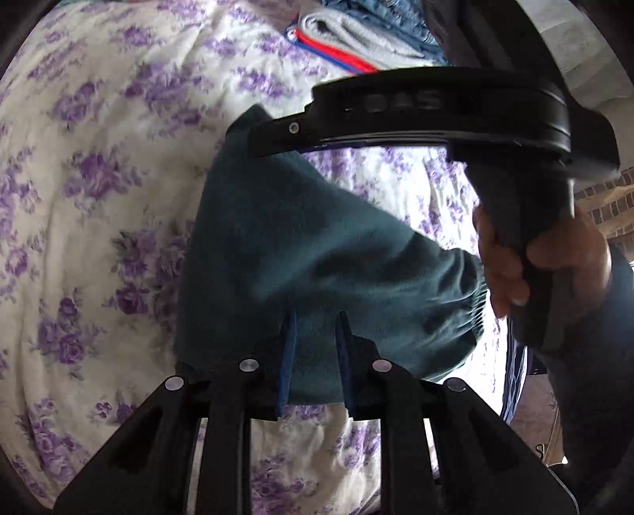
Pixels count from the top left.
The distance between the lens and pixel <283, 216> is 0.135 m.
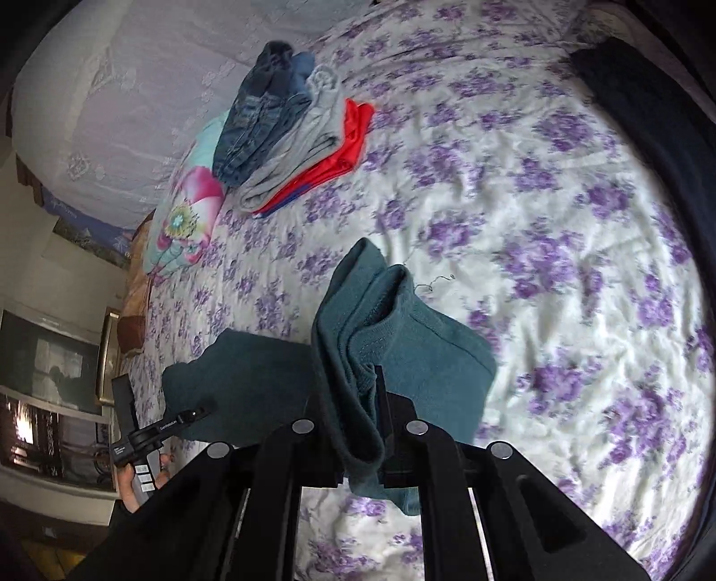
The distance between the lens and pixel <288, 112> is 0.281 m.
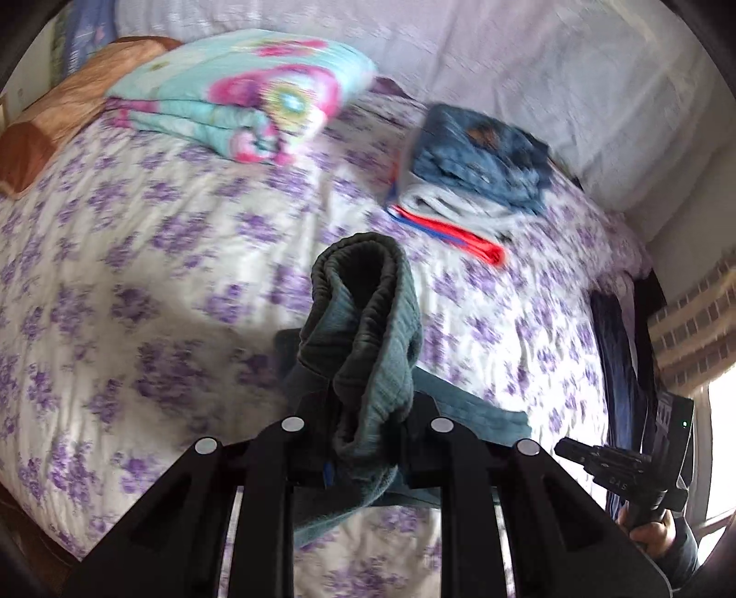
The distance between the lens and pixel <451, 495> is 0.050 m.
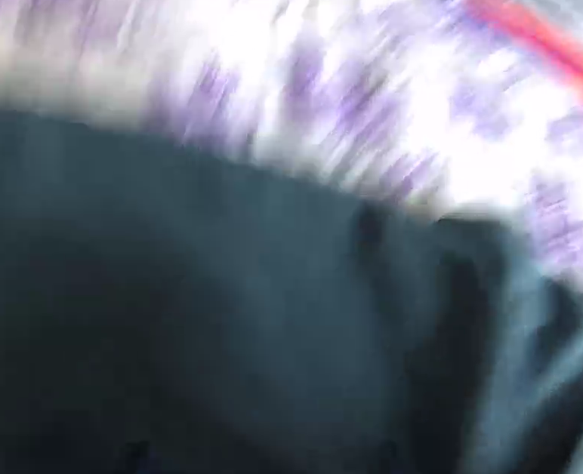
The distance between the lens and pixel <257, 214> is 0.173 m.
